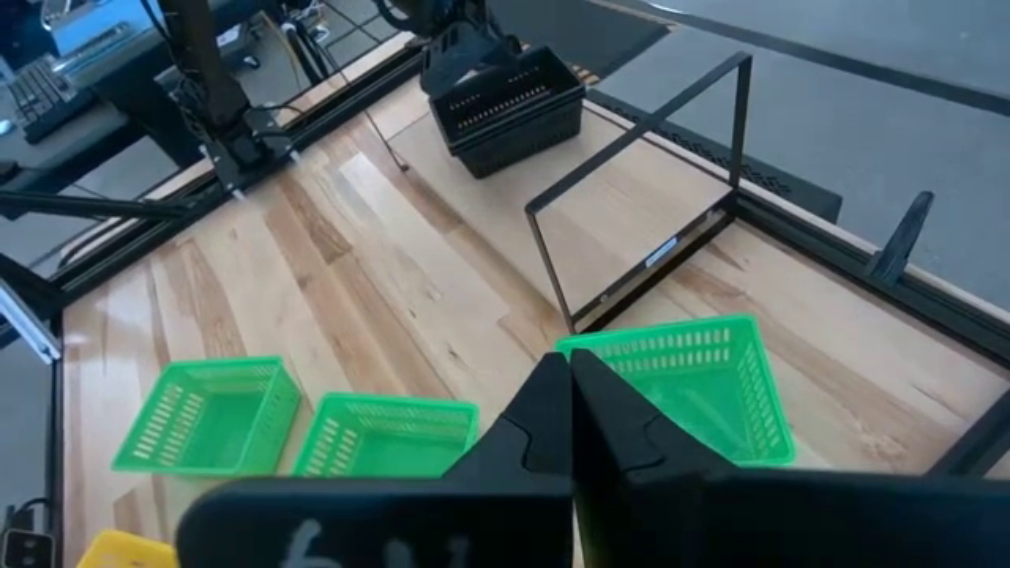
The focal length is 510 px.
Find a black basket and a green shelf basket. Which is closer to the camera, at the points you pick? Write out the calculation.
Black basket: at (510, 111), depth ≈ 56.5 cm
Green shelf basket: at (381, 436), depth ≈ 47.0 cm
Depths: 47.0 < 56.5
Answer: green shelf basket
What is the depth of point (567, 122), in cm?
57.5
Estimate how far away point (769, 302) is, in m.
0.442
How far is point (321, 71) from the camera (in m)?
1.625
